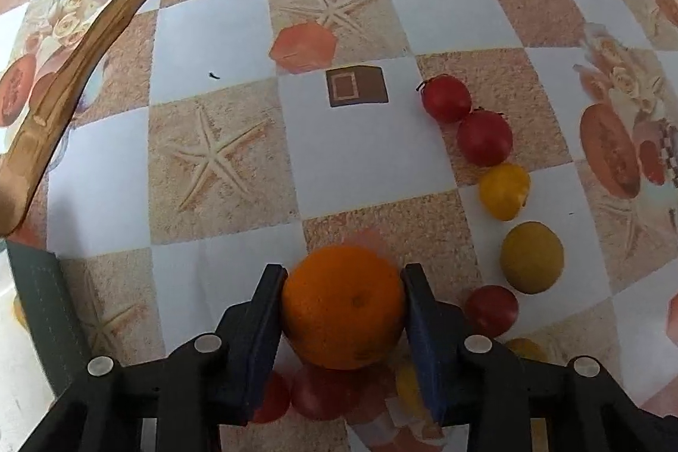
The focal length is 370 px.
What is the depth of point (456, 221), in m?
0.140
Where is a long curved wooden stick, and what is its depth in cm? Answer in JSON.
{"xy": [47, 134], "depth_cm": 13.9}
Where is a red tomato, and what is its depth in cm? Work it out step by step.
Position in the image: (484, 136)
Endpoints: (485, 109), (485, 166)
Apparent size = 166 - 109 = 57 px
True size ≈ 2.2 cm
Depth = focal length * true size / apparent size = 370 * 2.2 / 57 = 14.3 cm
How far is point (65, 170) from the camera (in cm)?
14.0
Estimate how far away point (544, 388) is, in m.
0.063
